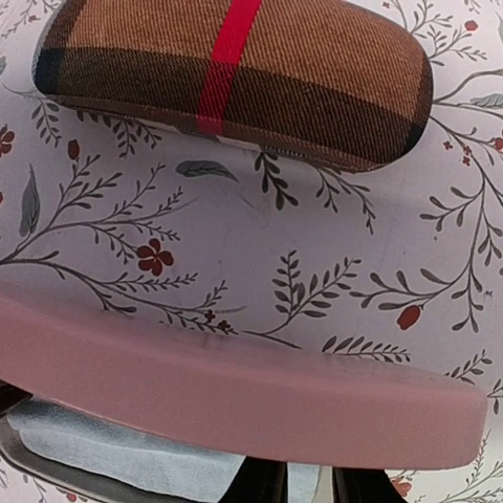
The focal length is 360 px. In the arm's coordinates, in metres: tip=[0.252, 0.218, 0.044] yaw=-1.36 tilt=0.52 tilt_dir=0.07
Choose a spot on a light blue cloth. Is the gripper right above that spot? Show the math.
Light blue cloth: pixel (152, 463)
Going straight down, the gripper lands at: (301, 392)
Error right in the image ≈ -0.062 m
Error up in the image ≈ -0.030 m
Image right, in the arm's axes = (cos(yaw), sin(yaw)) = (cos(-1.36), sin(-1.36)) = (0.209, -0.978)
Image up, in the arm's axes = (-sin(yaw), cos(yaw)) = (0.978, 0.209)
Move = error right × image right + error up × image up = -0.062 × (0.209, -0.978) + (-0.030) × (0.978, 0.209) = (-0.042, 0.054) m
New position = tip + move = (0.252, 0.218) + (-0.042, 0.054) = (0.210, 0.272) m
Distance to move = √((-0.042)² + 0.054²) = 0.068 m
Lined up (within 0.02 m)? 0.068 ≥ 0.02, so no
